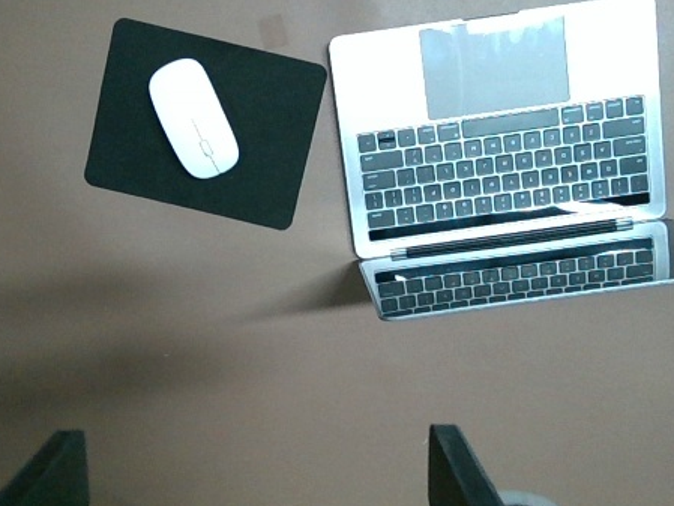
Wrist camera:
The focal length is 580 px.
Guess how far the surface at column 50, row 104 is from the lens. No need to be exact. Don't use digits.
Fifty-three centimetres.
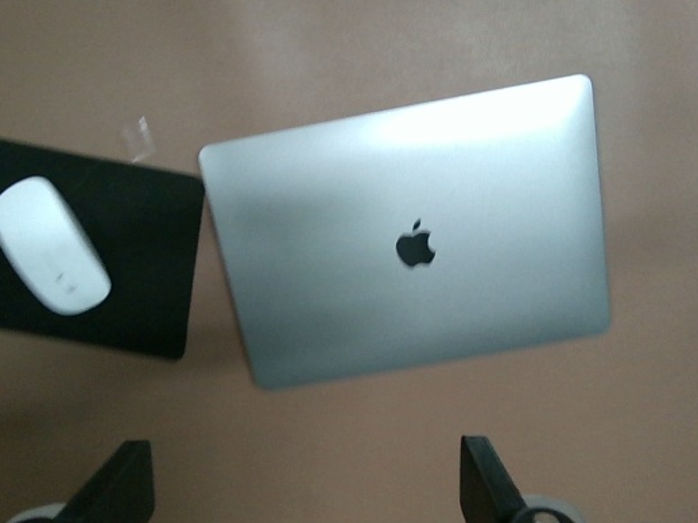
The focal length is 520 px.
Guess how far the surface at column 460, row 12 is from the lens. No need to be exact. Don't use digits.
Thirty-eight centimetres.
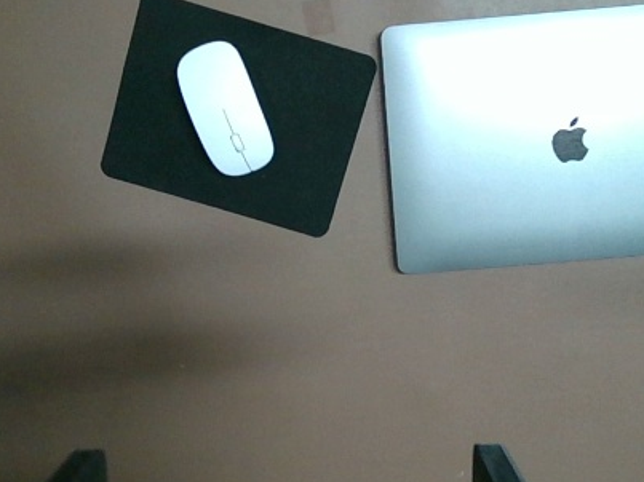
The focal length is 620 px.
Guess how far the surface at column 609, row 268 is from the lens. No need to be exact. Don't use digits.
Fifty-four centimetres.
